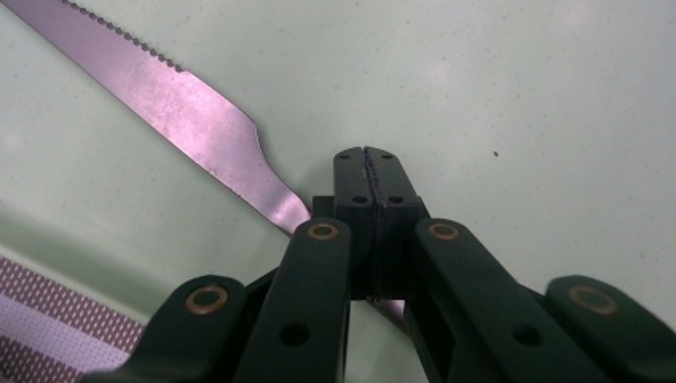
Input: Estimate the distance between the camera and pixel (601,227). Use inches. A rough figure will do. Just the number.
Output: 4
Input: I want to know how far pixel (507,67) is from pixel (574,31). Use inches. A rough figure will do. Just the number.
Output: 1
Input: What's the depth to pixel (185,93), in inches? A rough figure will do. Just the number.
Output: 4
Input: Looking at this photo, what's the depth of pixel (590,244), in inches? A rough figure will do. Just the number.
Output: 4
Input: Depth to pixel (349,107), please. Use inches. A rough figure will do. Just the number.
Output: 4
Input: Camera-wise, pixel (393,177) or pixel (574,31), which is closer?
Output: pixel (393,177)
